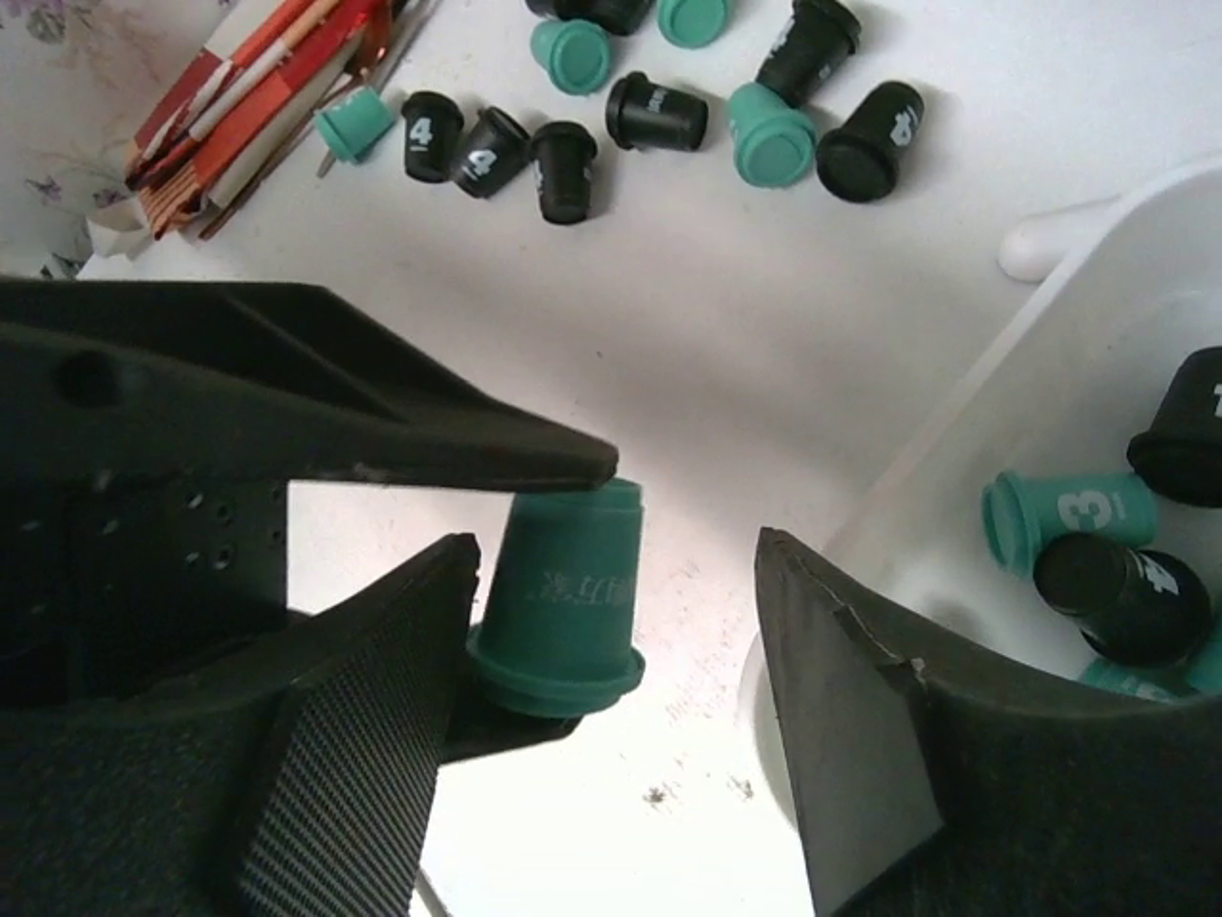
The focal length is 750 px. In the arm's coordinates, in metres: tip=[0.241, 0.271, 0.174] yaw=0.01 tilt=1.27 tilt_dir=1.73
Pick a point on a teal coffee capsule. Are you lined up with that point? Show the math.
Teal coffee capsule: pixel (552, 600)
Spot straight below the gripper: (588, 553)
Offset right in the picture: about 0.000 m
Offset up in the picture: about -0.012 m
Picture right, in the arm's axes = (cos(yaw), sin(yaw)) = (cos(0.01), sin(0.01)) = (1.000, 0.010)
Picture up, in the arm's axes = (-sin(yaw), cos(yaw)) = (-0.010, 1.000)
Move = offset right * picture right + offset up * picture up = 0.000 * (1.000, 0.010) + (-0.012) * (-0.010, 1.000) = (0.000, -0.012) m
Target = tip + move = (0.241, 0.271) + (0.000, -0.012) = (0.241, 0.259) m
Length of the move = sqrt(0.000^2 + (-0.012)^2) = 0.012 m
Lined up (within 0.02 m)? 0.012 < 0.02, so yes
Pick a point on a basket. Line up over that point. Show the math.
Basket: pixel (1070, 363)
Spot straight below the gripper: (588, 553)
Offset right in the picture: about 0.111 m
Offset up in the picture: about 0.088 m
Picture right, in the arm's axes = (cos(yaw), sin(yaw)) = (cos(0.01), sin(0.01)) = (1.000, 0.010)
Picture up, in the arm's axes = (-sin(yaw), cos(yaw)) = (-0.010, 1.000)
Move = offset right * picture right + offset up * picture up = 0.111 * (1.000, 0.010) + 0.088 * (-0.010, 1.000) = (0.110, 0.089) m
Target = tip + move = (0.241, 0.271) + (0.110, 0.089) = (0.351, 0.360) m
Length of the move = sqrt(0.110^2 + 0.089^2) = 0.141 m
Lined up before the move (within 0.02 m)? 0.141 >= 0.02, so no
